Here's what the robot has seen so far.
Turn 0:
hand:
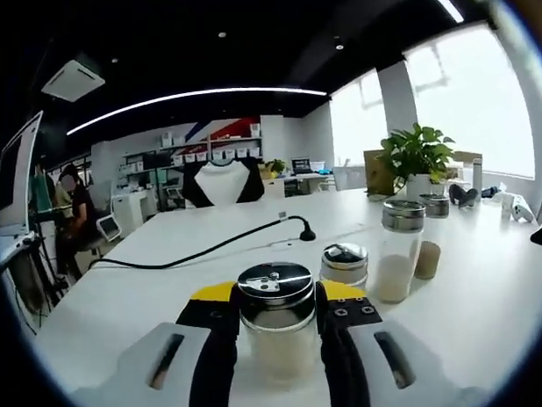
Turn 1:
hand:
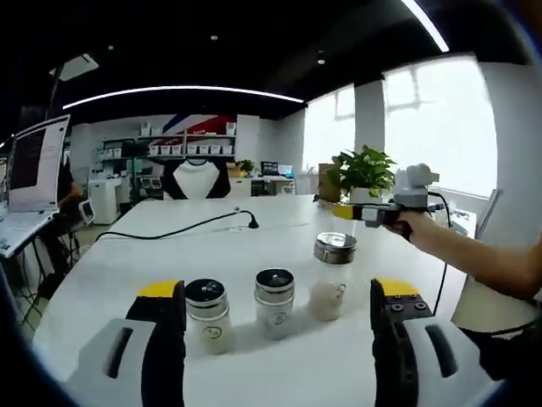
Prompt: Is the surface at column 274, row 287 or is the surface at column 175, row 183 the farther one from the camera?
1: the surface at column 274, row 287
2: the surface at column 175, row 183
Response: 2

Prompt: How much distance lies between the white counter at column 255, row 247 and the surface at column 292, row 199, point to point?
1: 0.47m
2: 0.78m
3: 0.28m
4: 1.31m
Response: 2

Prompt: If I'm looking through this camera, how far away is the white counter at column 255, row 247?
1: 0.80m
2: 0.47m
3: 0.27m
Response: 2

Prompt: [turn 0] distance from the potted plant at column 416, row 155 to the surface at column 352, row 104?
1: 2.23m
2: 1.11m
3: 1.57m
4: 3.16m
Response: 4

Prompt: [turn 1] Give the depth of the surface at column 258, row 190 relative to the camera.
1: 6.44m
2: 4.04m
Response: 2

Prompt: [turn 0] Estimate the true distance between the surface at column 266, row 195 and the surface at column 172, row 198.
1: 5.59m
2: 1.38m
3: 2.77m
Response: 3

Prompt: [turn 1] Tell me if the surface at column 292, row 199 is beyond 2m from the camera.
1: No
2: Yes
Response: 1

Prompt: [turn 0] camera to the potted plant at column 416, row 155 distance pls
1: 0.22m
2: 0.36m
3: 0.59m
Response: 3

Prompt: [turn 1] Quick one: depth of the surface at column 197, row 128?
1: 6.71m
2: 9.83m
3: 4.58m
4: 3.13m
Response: 3

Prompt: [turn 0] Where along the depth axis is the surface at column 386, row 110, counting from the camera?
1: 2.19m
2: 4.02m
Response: 1

